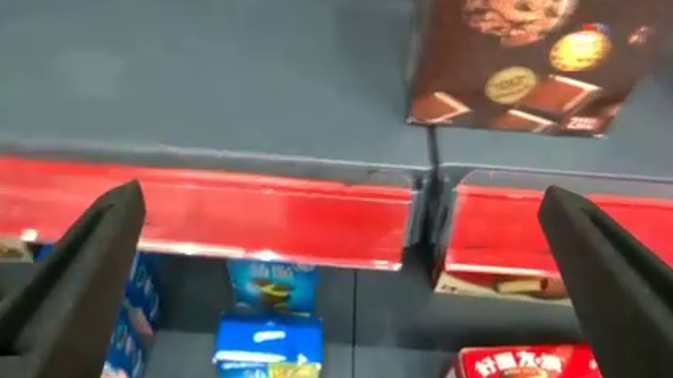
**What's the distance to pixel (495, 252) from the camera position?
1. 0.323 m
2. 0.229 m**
2

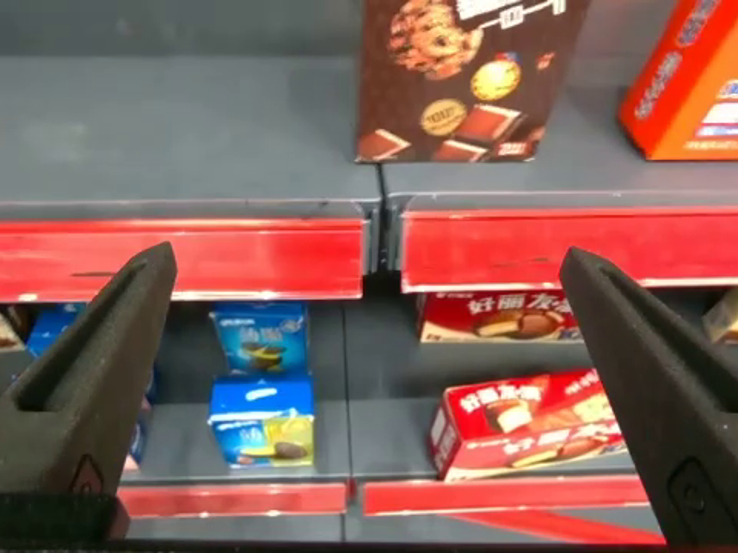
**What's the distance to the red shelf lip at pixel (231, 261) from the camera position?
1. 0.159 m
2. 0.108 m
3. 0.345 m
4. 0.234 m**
4

